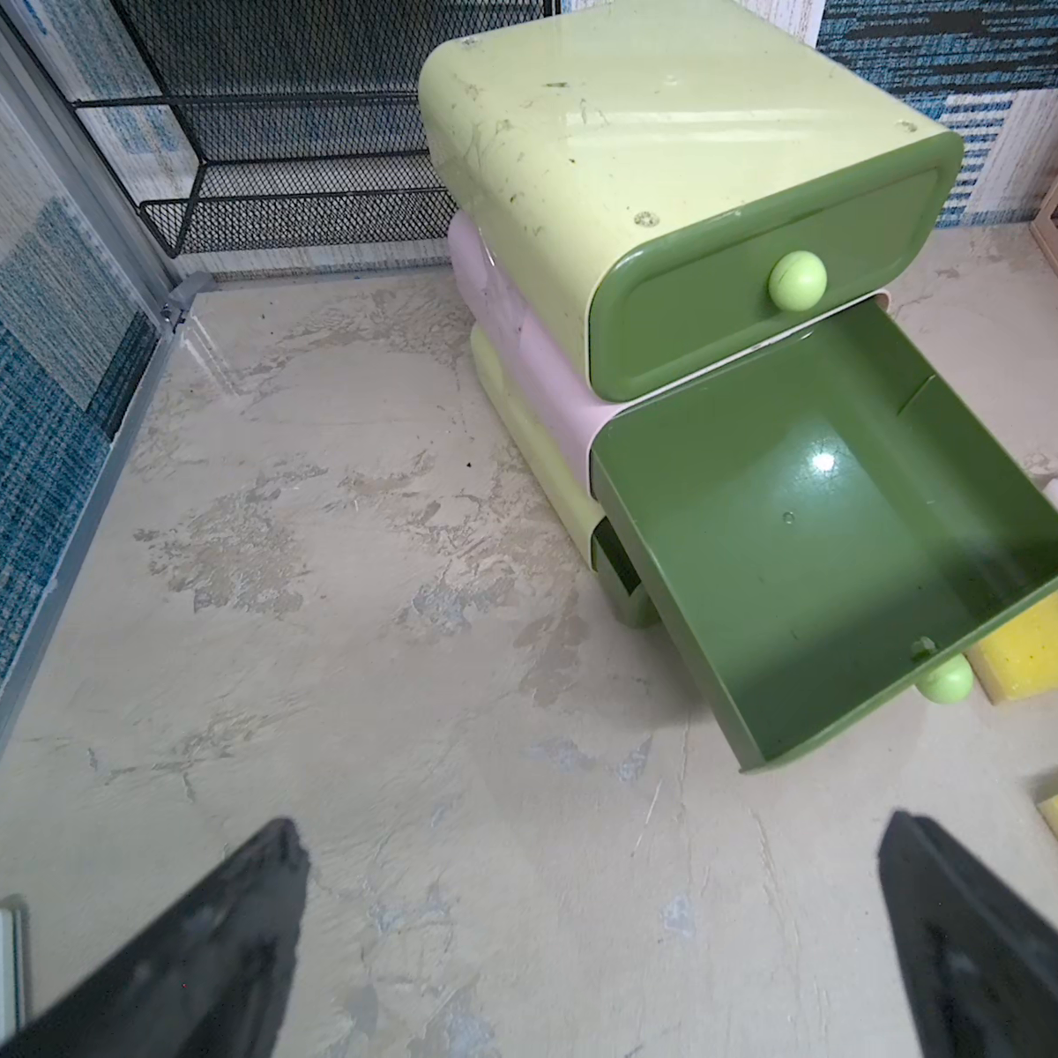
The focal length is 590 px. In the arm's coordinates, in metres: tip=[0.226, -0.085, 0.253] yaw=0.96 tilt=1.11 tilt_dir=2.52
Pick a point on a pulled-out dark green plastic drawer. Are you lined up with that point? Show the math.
Pulled-out dark green plastic drawer: at (818, 549)
Spot straight below the gripper: (600, 941)
Error right in the image ≈ 0.117 m
Error up in the image ≈ 0.157 m
Image right, in the arm's axes = (cos(yaw), sin(yaw)) = (cos(0.96), sin(0.96)) = (0.574, 0.819)
Image up, in the arm's axes = (-sin(yaw), cos(yaw)) = (-0.819, 0.574)
Move = error right · image right + error up · image up = 0.117 · (0.574, 0.819) + 0.157 · (-0.819, 0.574) = (-0.061, 0.186) m
New position = tip + move = (0.226, -0.085) + (-0.061, 0.186) = (0.165, 0.101) m
Length of the move = √((-0.061)² + 0.186²) = 0.196 m
Lined up (within 0.02 m)? 0.196 ≥ 0.02, so no
